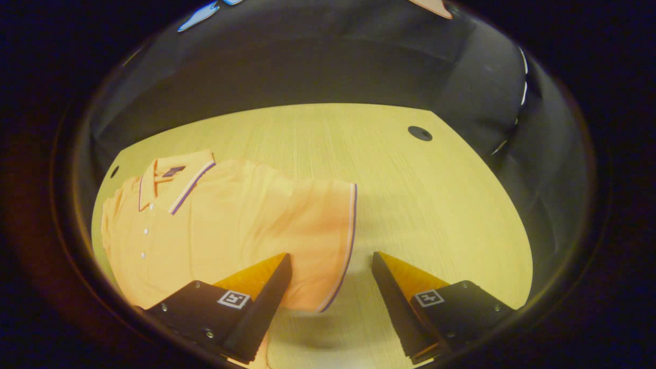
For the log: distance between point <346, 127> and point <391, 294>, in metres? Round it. 0.29 m.
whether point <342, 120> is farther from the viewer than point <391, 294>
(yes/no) Yes.
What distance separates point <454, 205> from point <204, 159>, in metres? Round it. 0.38 m.
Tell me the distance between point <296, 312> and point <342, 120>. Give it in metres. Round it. 0.35 m.
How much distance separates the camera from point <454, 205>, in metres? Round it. 0.18 m.
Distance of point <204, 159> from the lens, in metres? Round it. 0.23 m.
